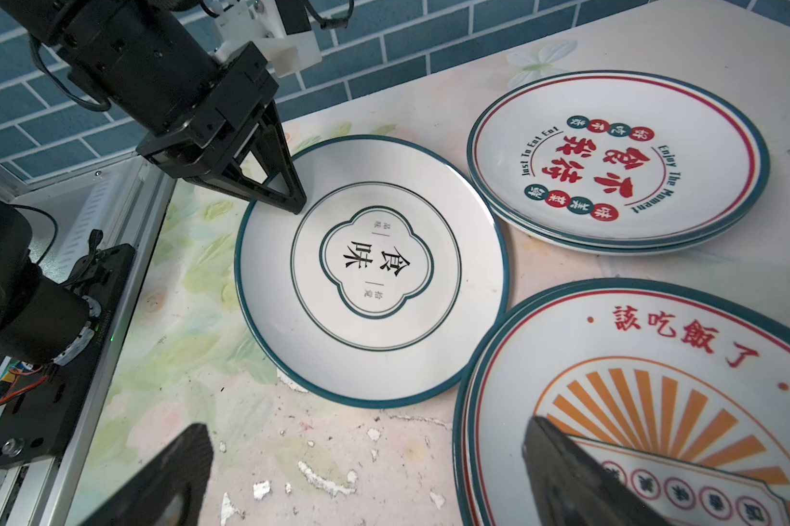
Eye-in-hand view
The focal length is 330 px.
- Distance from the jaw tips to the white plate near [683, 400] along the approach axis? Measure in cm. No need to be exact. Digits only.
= 6
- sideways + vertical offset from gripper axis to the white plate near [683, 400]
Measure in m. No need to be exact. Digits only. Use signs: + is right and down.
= 0.17, 0.05
